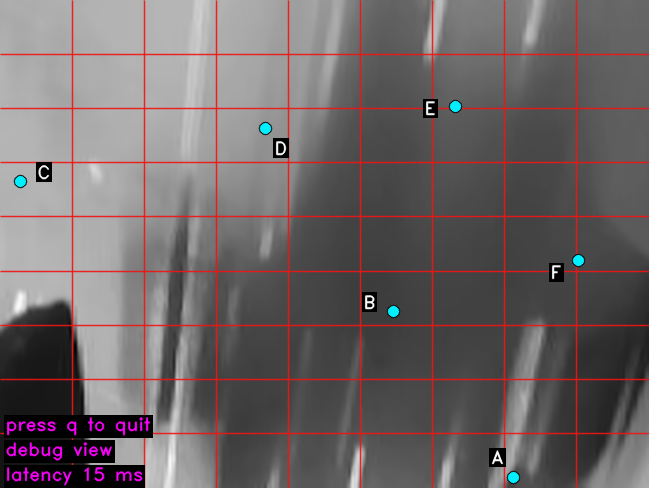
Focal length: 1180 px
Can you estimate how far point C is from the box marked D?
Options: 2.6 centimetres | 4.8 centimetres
4.8 centimetres

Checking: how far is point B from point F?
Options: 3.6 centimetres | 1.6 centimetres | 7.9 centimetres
1.6 centimetres

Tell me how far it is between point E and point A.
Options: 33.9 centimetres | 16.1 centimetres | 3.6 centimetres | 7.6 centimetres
3.6 centimetres

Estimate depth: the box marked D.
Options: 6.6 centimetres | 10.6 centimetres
10.6 centimetres

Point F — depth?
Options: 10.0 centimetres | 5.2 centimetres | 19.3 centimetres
10.0 centimetres

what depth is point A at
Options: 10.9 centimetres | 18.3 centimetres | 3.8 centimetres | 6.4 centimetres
10.9 centimetres

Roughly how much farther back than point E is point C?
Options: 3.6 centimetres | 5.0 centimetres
5.0 centimetres

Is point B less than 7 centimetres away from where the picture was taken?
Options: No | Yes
No

